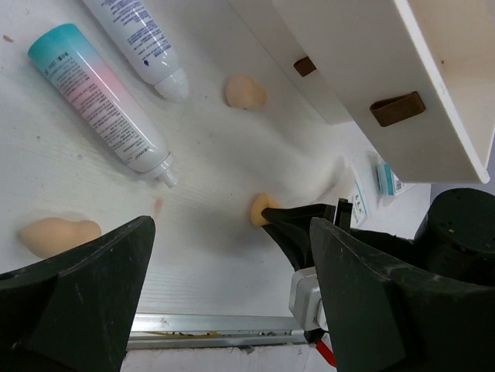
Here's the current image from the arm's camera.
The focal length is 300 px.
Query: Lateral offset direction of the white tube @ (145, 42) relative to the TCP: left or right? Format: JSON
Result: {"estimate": "left"}
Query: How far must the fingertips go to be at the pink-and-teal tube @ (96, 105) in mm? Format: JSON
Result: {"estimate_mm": 171}
